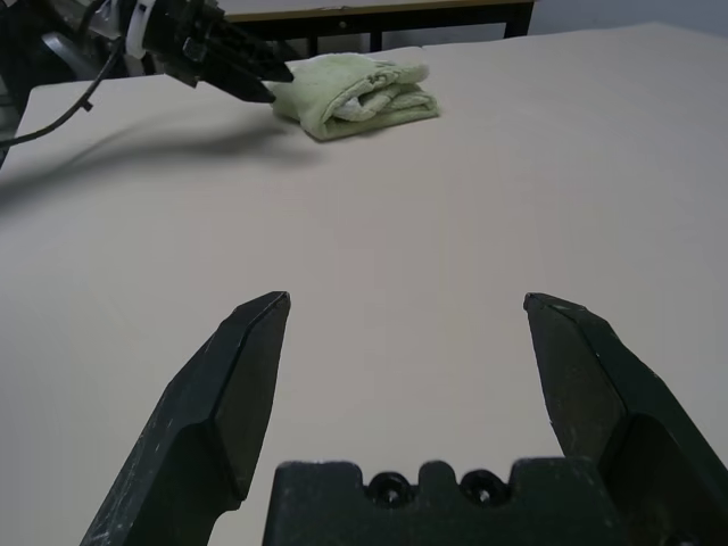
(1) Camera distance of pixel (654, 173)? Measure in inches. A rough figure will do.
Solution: 17 inches, roughly.
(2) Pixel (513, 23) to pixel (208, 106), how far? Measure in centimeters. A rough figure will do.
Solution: About 111 centimeters, straight-line.
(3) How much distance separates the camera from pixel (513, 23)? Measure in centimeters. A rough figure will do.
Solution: I'd estimate 125 centimeters.
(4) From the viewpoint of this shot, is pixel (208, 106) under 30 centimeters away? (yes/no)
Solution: No
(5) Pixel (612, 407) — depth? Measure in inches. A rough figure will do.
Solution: Around 3 inches.
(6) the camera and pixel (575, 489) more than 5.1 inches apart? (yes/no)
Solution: No
